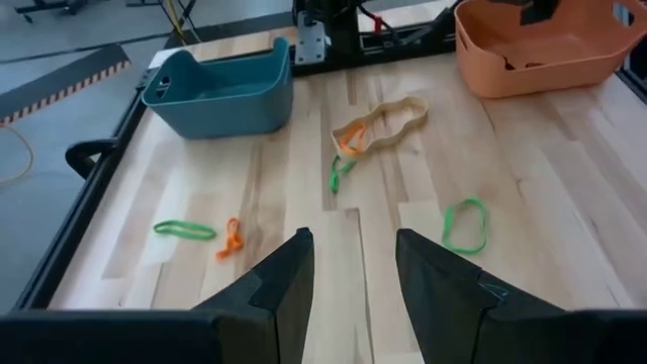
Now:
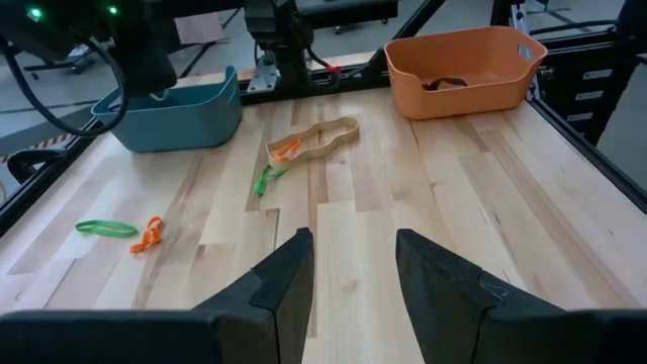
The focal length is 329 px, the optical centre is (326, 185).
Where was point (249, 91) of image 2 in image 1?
[297, 62]
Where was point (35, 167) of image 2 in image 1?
[93, 159]
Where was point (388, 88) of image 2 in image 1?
[453, 55]
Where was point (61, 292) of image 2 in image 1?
[160, 298]
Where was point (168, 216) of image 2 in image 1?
[243, 216]
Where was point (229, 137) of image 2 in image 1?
[286, 120]
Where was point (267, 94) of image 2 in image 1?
[317, 65]
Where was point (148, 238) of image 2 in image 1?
[231, 243]
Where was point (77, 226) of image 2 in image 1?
[155, 228]
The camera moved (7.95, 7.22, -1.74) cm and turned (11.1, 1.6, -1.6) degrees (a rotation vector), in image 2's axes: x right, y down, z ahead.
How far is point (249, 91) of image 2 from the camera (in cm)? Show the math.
Same point in image 1: (297, 62)
Lens distortion: small
With the camera's turn undone = (297, 62) rotated by (-11.1, -1.6, 1.6) degrees = (292, 129)
Parallax in x = 292 - 249 = 43 px
Pixels from centre = 292 - 326 = -34 px
Depth = (focal length × move right - pixels from centre × move ahead) / parallax = (329 × 7.95 - (-34) × (-1.74)) / 43 = (2615.55 - 59.16) / 43 = 2556.39 / 43 = 59.5 cm
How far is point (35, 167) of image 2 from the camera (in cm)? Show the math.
Same point in image 1: (93, 159)
Lens distortion: small
With the camera's turn undone = (93, 159) rotated by (-11.1, -1.6, 1.6) degrees = (78, 216)
Parallax in y = 216 - 167 = 49 px
Pixels from centre = 216 - 185 = 31 px
Depth = (focal length × move down - pixels from centre × move ahead) / parallax = (329 × 7.22 - 31 × (-1.74)) / 49 = (2375.38 - (-53.94)) / 49 = 2429.32 / 49 = 49.6 cm
